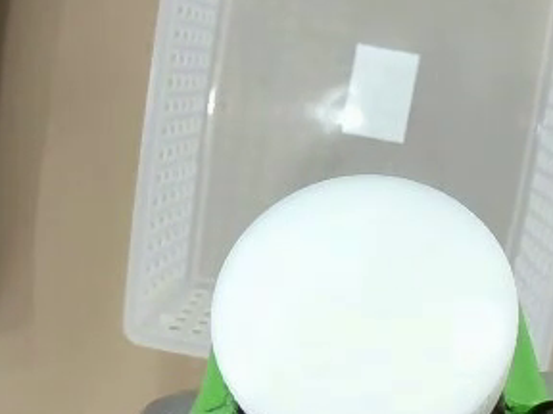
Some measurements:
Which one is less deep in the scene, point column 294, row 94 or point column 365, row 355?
Point column 365, row 355.
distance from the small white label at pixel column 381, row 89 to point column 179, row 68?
4.4 in.
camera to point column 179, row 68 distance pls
13.6 in.
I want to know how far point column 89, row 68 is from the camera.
15.9 in.
